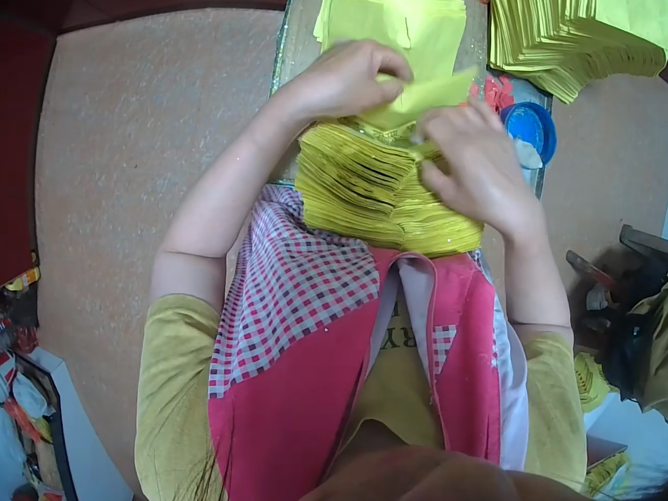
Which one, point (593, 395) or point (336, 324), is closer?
point (336, 324)

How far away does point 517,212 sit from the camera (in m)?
0.24

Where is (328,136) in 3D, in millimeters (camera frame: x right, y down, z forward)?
(-8, -115, 300)

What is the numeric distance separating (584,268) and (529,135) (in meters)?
0.84

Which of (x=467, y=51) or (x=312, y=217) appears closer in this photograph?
(x=312, y=217)

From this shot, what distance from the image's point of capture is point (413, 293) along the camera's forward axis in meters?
0.26

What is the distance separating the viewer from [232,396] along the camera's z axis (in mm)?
190

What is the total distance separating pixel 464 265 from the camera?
282 mm

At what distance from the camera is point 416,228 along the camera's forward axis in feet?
1.09

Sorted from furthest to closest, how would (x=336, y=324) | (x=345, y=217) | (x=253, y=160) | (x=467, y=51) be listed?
(x=467, y=51)
(x=345, y=217)
(x=253, y=160)
(x=336, y=324)

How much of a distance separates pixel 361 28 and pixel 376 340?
13.25 inches

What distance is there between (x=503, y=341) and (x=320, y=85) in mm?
278

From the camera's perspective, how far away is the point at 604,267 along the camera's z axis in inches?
39.73

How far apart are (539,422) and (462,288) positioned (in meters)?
0.14

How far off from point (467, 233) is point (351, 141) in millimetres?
168

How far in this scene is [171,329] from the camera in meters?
0.23

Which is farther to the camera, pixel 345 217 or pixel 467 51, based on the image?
pixel 467 51

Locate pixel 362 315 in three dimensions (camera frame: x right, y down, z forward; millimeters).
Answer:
(20, 48, 225)

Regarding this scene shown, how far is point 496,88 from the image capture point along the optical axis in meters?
0.40

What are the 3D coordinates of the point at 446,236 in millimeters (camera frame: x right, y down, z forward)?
(126, -15, 336)

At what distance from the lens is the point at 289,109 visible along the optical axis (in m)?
0.24

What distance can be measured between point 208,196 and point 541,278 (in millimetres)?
341

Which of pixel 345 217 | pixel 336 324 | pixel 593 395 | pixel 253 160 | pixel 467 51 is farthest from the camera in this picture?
pixel 593 395
